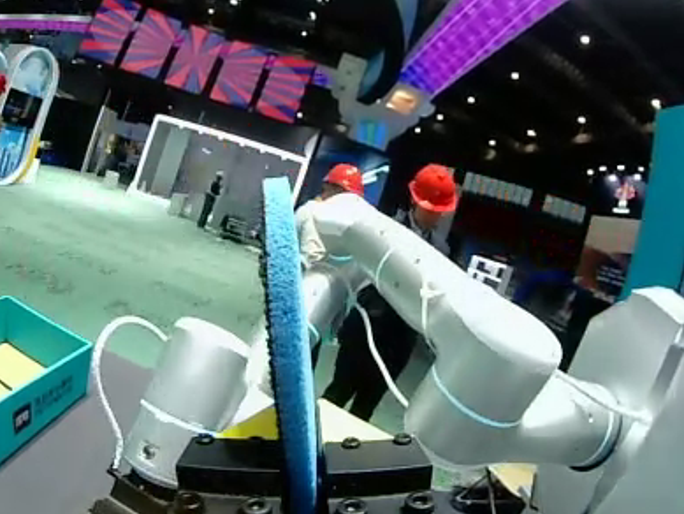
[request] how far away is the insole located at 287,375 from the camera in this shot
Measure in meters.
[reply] 0.08 m.
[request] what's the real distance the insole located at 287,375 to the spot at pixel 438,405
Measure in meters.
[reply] 0.32 m.
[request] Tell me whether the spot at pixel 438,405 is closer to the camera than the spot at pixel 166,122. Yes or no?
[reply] Yes.
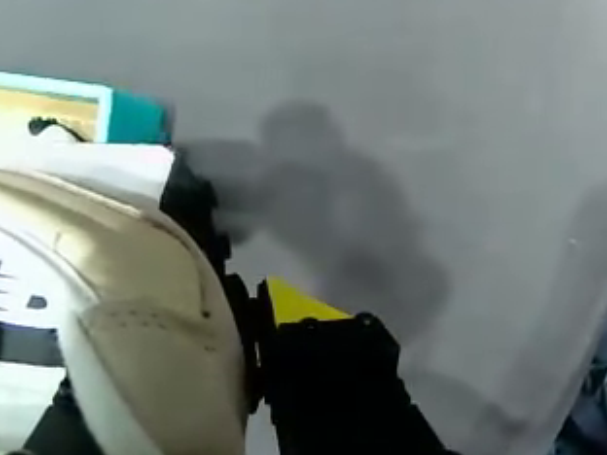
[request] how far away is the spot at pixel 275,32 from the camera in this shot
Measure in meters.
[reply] 0.34 m.
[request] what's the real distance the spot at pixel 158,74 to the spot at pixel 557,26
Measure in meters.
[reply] 0.45 m.
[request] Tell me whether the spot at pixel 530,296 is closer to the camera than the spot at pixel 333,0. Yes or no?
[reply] No.
